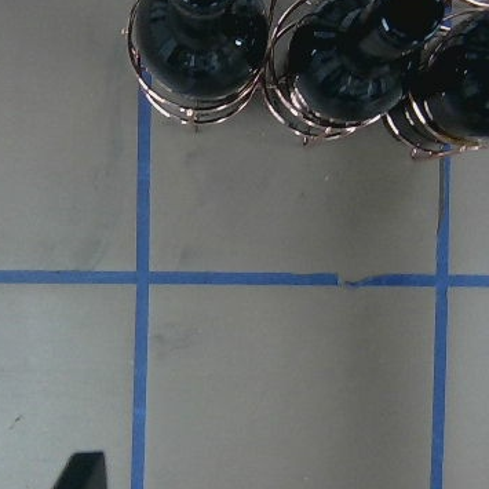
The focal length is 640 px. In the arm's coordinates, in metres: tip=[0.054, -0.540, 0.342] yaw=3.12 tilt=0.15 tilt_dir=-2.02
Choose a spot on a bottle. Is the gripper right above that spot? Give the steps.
Bottle: at (208, 57)
Spot straight below the gripper: (241, 317)
Error right in the picture ≈ -0.021 m
Error up in the picture ≈ 0.153 m
Picture right, in the arm's axes = (cos(yaw), sin(yaw)) = (cos(3.12), sin(3.12)) = (-1.000, 0.022)
Picture up, in the arm's axes = (-sin(yaw), cos(yaw)) = (-0.022, -1.000)
Move = error right × picture right + error up × picture up = -0.021 × (-1.000, 0.022) + 0.153 × (-0.022, -1.000) = (0.018, -0.153) m
Goal = tip + move = (0.054, -0.540) + (0.018, -0.153) = (0.072, -0.693) m
Length of the move = √(0.018² + (-0.153)²) = 0.154 m
Lined up (within 0.02 m)? 0.154 ≥ 0.02, so no
